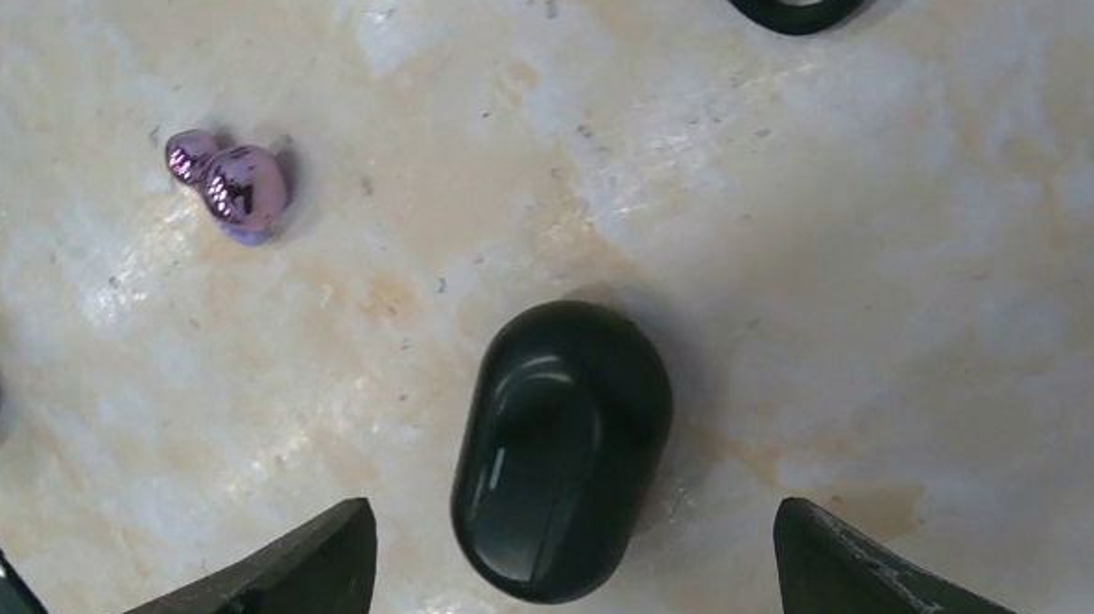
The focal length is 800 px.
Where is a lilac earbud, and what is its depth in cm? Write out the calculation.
Position in the image: (246, 192)
Edge pixels: (222, 154), (272, 229)
Size in the image = sqrt((272 - 222)^2 + (229 - 154)^2) = 90 px
Physical size ≈ 1.9 cm
Depth = focal length * physical size / size in the image = 800 * 1.9 / 90 = 16.9 cm
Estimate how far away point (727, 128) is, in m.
0.14
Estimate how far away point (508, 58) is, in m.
0.15
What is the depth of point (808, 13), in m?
0.13
